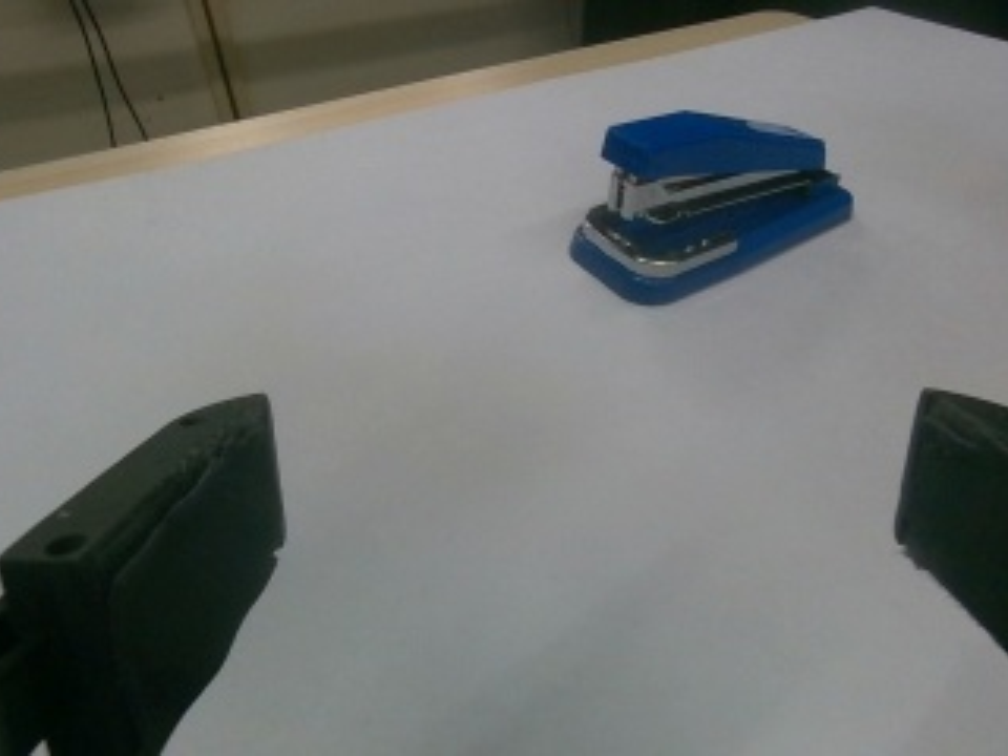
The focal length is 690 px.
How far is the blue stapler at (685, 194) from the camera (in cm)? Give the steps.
Actual span ≈ 11.1 cm
Edge pixels: (570, 250), (805, 136)
Apparent span = √((805 - 570)² + (250 - 136)²) = 261 px
Depth = focal length · actual span / apparent span = 690 · 11.1 / 261 = 29.3 cm
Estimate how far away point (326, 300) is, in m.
0.272
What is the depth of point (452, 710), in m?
0.156
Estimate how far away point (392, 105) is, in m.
0.482
